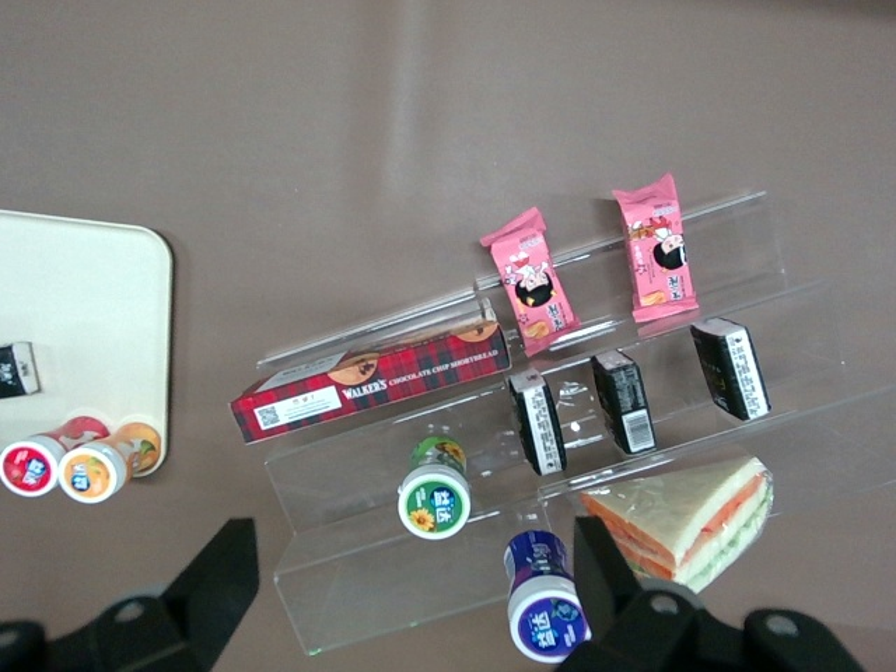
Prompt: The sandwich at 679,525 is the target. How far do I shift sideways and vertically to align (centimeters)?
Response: 14.9 cm right and 8.7 cm down should do it.

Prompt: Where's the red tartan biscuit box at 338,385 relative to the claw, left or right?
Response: For the red tartan biscuit box at 338,385, it's left.

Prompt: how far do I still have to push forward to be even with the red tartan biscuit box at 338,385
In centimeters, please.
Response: 29.8 cm forward.

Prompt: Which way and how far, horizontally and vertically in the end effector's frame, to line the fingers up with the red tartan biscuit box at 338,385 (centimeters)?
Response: In gripper coordinates, pointing the fingers straight at the red tartan biscuit box at 338,385 calls for a shift of 9.0 cm left and 2.6 cm down.

